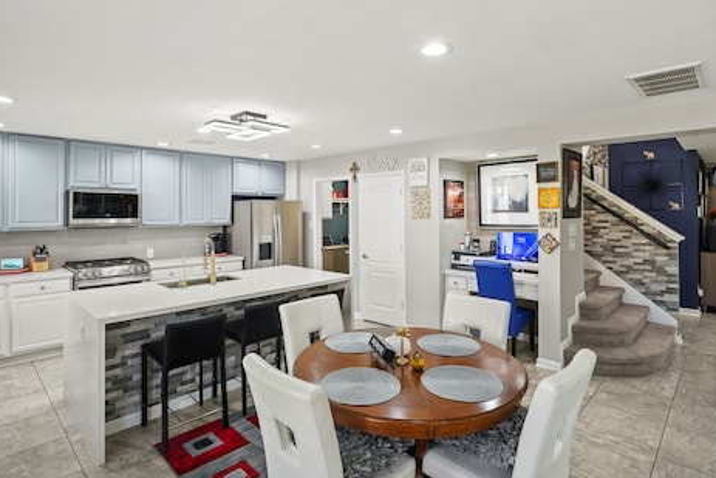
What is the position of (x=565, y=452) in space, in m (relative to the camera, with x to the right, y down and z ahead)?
(0.84, 0.85, 1.76)

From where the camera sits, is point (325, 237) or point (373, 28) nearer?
point (373, 28)

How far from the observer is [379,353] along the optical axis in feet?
7.40

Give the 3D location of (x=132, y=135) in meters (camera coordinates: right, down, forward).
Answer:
(-2.39, -1.11, 4.42)

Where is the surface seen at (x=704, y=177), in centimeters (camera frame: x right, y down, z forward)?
(601, -110, 713)

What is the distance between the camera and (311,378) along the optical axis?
212cm

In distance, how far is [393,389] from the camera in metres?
1.97

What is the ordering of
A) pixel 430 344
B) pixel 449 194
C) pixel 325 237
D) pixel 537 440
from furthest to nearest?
1. pixel 325 237
2. pixel 449 194
3. pixel 430 344
4. pixel 537 440

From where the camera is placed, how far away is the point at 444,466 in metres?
1.86

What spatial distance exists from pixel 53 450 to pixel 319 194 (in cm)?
429

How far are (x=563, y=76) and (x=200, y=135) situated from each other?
11.6 feet

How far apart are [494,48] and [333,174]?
4.09m

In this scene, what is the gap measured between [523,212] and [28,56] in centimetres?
474

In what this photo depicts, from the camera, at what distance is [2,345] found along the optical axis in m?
4.13

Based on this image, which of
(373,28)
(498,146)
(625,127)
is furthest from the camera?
(498,146)

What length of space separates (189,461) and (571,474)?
2.20m

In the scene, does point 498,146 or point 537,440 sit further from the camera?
point 498,146

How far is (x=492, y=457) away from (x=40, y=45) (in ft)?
9.35

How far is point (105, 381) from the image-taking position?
9.70 ft

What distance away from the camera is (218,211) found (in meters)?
5.93

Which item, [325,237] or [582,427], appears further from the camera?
[325,237]

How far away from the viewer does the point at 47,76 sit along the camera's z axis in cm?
251

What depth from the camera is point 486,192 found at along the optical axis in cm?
529
